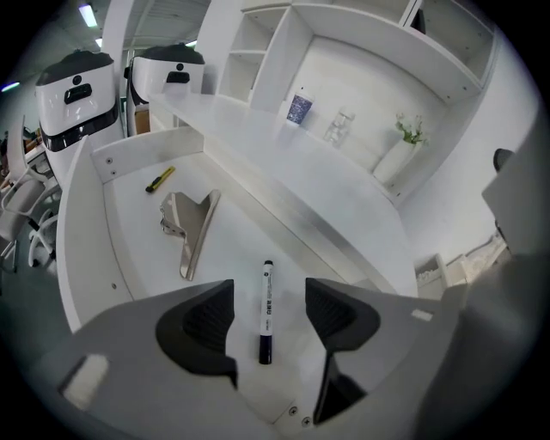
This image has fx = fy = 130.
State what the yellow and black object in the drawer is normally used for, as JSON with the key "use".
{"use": "cutting things such as paper, tape or cardboard"}
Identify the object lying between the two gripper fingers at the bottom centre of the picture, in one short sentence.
It is a black and white marker pen.
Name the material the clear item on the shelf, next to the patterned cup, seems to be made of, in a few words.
Clear glass or plastic
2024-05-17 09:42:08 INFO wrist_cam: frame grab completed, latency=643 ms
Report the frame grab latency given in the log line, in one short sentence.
The frame grab latency was 643 ms.
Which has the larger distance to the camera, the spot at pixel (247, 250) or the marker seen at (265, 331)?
The spot at pixel (247, 250)
